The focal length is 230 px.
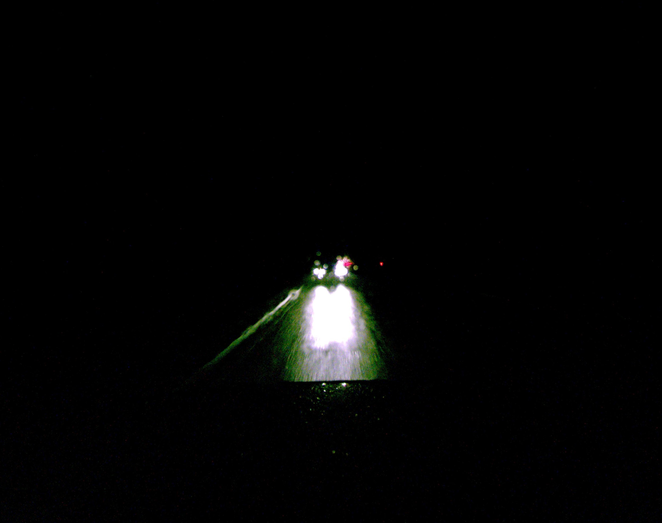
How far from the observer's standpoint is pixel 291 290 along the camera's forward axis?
12614mm

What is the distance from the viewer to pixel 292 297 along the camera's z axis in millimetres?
10470

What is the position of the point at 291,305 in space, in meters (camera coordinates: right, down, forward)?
(-1.57, 1.61, 8.99)

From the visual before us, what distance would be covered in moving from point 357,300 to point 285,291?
4.64 meters

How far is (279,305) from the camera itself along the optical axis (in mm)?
8483

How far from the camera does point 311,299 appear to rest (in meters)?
10.4

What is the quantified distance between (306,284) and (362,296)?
596cm

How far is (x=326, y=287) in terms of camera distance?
15.1 metres

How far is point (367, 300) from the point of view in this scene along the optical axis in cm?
961

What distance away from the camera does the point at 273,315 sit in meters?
7.05

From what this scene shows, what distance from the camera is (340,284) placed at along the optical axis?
17.3 m

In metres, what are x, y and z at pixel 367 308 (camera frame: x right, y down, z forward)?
(1.25, 1.53, 8.13)

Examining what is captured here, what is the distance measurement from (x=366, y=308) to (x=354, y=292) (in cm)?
395

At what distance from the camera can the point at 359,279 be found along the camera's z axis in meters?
20.7

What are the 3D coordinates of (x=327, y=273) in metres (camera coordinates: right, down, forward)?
(-0.33, 0.67, 17.18)
